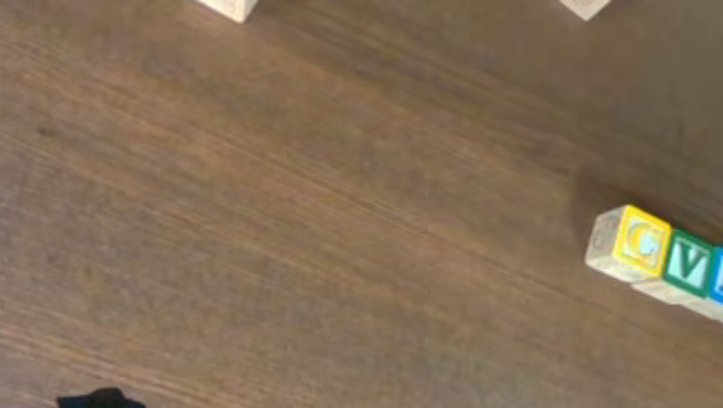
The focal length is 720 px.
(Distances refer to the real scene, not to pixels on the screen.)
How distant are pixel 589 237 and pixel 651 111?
0.314ft

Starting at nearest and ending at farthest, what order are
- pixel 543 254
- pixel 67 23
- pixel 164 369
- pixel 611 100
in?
pixel 164 369 < pixel 67 23 < pixel 543 254 < pixel 611 100

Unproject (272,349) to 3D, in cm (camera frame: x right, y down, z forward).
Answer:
(-3.7, 6.4, 33.1)

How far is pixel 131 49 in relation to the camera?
0.35m

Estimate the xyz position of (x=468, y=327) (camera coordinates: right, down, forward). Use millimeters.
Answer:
(53, 60, 350)

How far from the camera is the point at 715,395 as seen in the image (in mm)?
374

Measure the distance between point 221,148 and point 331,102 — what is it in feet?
0.19

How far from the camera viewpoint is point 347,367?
336 mm

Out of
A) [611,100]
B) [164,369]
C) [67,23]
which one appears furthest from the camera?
[611,100]

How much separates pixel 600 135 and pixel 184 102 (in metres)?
0.22

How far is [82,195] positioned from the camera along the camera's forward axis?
330mm

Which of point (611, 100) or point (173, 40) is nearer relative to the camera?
point (173, 40)

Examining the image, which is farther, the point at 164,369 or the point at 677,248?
the point at 677,248

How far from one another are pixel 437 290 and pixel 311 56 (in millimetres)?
131

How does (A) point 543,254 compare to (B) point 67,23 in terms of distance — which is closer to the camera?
(B) point 67,23

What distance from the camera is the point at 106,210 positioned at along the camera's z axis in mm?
330

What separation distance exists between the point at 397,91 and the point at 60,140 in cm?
15.3

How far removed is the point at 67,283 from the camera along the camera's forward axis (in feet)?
1.05

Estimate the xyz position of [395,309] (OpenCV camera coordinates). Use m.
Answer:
(0.018, 0.050, 0.345)

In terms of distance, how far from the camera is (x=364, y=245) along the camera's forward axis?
34.9 centimetres

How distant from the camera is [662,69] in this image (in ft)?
1.37

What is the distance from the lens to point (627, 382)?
0.36 meters

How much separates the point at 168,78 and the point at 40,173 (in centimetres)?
6.6
